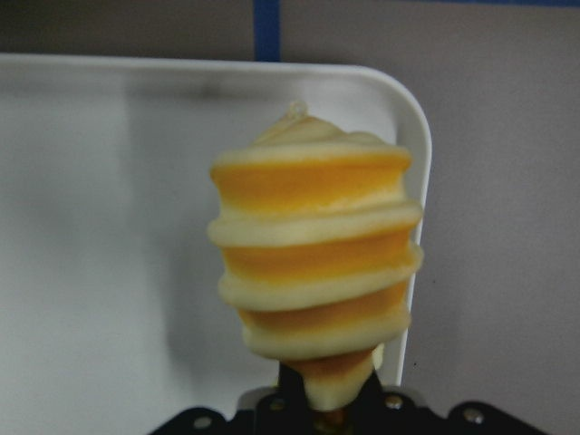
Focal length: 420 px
Input: From the camera, how far is pixel (87, 13)? Say it as you would aloud.
Output: one hundred seventy-six millimetres
Input: So how far is pixel (546, 54) from pixel (87, 13)? Say it as you would aloud.
Output: two hundred eight millimetres
Input: please estimate depth for pixel (15, 113)
Say it as you would aloud.
Output: one hundred eighty-three millimetres
Input: How far back from the lens is pixel (546, 54)? Say it as you would aloud.
Output: one hundred ninety-nine millimetres
Input: What's the distance from my viewpoint to pixel (127, 55)? Say it as you would aloud.
Output: one hundred eighty-two millimetres
Input: Next: depth of pixel (143, 422) minus depth of pixel (188, 413). Say it as you would aloud.
Output: one hundred twenty-six millimetres
Input: How distant is pixel (15, 113) from pixel (309, 310)? Say it as you would aloud.
Output: one hundred sixty-two millimetres
Input: Determine whether pixel (309, 310) is located at a distance greater than 50 millimetres from the camera.
Output: yes
